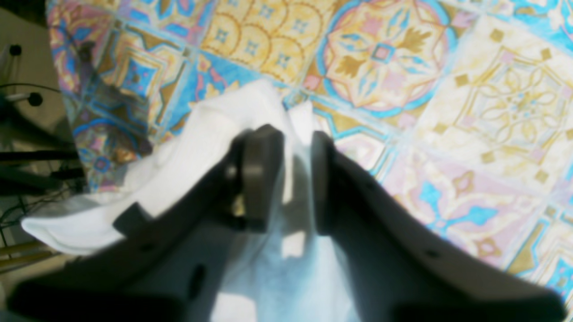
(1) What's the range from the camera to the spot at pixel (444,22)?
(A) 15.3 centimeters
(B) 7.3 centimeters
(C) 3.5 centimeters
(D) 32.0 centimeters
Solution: A
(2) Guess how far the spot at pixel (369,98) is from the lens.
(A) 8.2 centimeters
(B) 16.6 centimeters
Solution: B
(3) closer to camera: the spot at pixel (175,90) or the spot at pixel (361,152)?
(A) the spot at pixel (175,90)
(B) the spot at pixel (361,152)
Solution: B
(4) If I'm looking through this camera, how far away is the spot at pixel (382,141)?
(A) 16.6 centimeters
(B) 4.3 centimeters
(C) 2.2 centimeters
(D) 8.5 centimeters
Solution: A
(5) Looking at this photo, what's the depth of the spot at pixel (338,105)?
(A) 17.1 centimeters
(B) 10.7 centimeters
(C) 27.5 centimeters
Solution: A
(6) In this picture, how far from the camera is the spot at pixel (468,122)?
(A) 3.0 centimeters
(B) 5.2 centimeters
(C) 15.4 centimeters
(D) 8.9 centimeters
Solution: C
